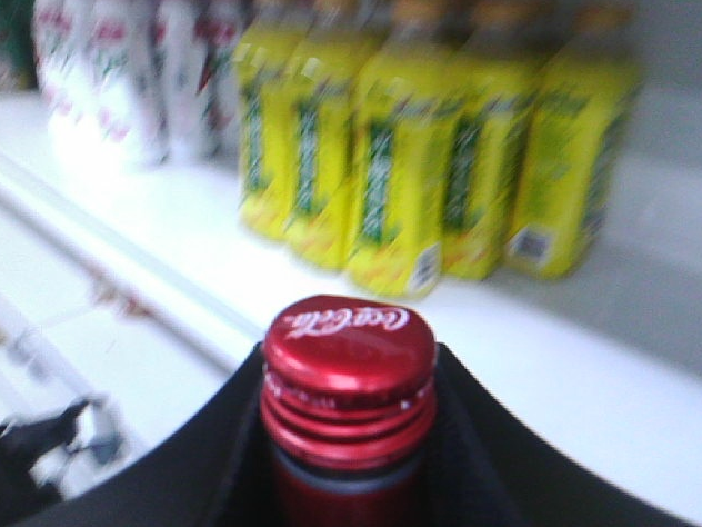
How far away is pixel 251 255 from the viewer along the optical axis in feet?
1.62

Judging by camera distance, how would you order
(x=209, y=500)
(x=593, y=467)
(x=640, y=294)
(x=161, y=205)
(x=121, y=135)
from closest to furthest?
(x=209, y=500)
(x=593, y=467)
(x=640, y=294)
(x=161, y=205)
(x=121, y=135)

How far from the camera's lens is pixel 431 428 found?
0.09 meters

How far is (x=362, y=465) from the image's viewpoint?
0.08m

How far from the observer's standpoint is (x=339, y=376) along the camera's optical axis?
8.1cm

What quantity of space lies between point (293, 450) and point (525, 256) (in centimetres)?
40.2

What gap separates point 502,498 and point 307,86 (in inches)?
14.31

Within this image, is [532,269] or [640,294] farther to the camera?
[640,294]

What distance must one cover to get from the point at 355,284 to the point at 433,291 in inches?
3.05

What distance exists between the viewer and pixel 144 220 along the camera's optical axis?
1.768ft

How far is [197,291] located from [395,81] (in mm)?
220

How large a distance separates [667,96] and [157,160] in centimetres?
55.5

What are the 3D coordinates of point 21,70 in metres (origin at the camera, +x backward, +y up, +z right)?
(-0.829, 0.293, -0.498)

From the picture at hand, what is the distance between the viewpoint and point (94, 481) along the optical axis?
40.0cm

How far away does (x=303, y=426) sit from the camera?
0.08 meters

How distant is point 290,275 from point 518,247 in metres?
0.19

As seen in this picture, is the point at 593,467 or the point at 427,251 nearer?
the point at 593,467

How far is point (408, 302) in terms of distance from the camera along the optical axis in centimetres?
43.0

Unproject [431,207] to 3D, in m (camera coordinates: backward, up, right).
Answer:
(-0.382, 0.039, 0.056)

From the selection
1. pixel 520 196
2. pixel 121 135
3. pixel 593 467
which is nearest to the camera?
pixel 593 467

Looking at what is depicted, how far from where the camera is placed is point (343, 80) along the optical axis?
1.228ft

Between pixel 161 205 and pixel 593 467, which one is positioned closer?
pixel 593 467

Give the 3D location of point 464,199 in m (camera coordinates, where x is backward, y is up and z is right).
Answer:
(-0.408, 0.048, 0.085)
